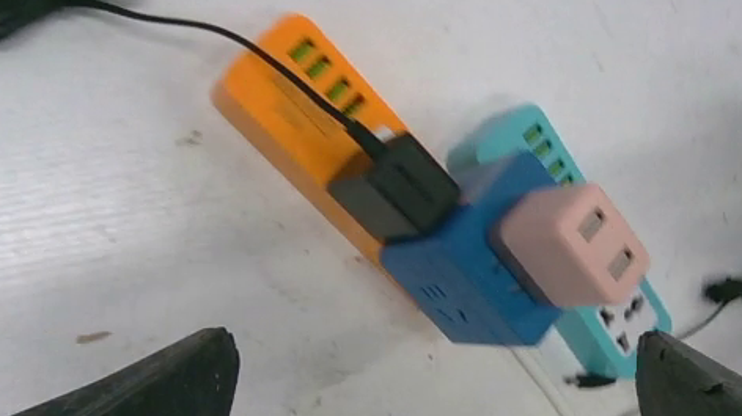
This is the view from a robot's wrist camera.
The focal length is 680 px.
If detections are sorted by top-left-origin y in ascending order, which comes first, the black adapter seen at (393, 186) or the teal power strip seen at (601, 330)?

the black adapter

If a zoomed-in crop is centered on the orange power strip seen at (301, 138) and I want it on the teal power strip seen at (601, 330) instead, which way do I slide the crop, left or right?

right

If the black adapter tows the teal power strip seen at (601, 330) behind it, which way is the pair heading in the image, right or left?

left

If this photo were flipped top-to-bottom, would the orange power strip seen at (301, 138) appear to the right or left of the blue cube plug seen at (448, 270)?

left

